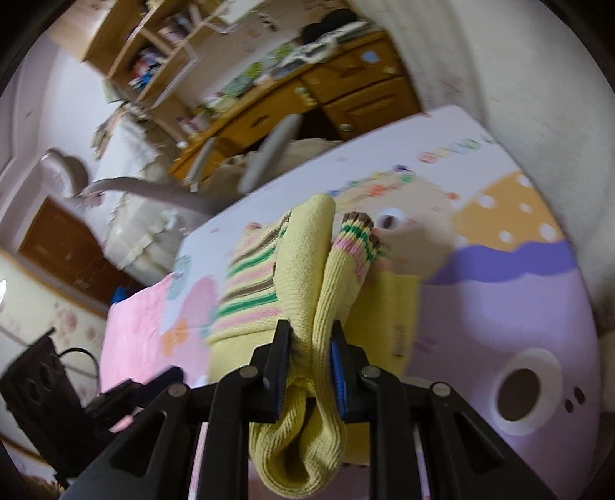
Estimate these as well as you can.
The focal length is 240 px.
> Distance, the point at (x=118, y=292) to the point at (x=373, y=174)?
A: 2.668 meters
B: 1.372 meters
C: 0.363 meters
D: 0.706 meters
A
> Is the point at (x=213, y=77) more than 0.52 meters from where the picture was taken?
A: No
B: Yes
B
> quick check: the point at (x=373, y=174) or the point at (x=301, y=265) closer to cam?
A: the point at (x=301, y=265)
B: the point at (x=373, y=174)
A
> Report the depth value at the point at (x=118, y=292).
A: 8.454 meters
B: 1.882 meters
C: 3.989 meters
B
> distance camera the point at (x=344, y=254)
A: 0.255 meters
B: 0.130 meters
B
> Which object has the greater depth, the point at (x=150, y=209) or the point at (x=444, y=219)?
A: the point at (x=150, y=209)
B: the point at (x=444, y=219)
A
